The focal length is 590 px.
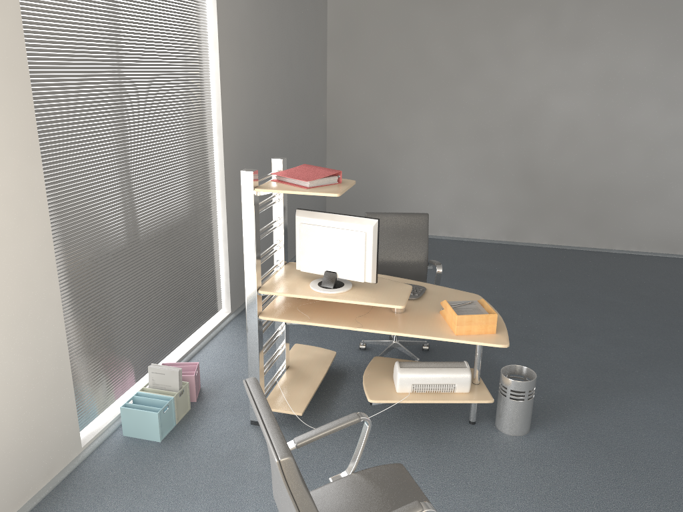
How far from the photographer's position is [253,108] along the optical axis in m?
5.24

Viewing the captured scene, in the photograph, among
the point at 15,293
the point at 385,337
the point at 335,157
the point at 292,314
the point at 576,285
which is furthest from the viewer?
the point at 335,157

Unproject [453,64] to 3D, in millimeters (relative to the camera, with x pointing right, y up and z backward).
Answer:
(1328, 2280, -7033)

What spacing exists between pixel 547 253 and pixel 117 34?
17.9 ft

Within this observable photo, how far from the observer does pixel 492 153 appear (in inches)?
284

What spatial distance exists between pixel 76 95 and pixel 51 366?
4.63 feet

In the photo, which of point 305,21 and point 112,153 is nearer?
point 112,153

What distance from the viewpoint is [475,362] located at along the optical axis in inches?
139

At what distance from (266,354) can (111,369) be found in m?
1.22

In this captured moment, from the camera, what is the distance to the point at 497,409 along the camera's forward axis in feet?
11.9

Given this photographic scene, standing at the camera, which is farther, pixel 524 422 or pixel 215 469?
pixel 524 422

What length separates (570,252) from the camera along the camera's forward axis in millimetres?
7169

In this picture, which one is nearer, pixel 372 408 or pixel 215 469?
pixel 215 469

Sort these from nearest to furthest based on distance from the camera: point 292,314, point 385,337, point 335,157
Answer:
point 292,314 → point 385,337 → point 335,157

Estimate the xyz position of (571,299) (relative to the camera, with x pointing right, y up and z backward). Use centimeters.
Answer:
(222, -41, -570)

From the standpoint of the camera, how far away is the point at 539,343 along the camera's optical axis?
4760mm

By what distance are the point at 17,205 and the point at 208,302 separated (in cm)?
228

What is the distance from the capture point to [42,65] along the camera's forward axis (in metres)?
2.87

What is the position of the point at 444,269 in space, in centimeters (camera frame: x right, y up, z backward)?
(113, -15, -649)

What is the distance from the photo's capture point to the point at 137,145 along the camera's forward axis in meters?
3.69

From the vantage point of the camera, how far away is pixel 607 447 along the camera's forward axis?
11.4ft

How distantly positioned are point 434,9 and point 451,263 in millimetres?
2968

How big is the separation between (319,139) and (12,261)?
16.6 feet
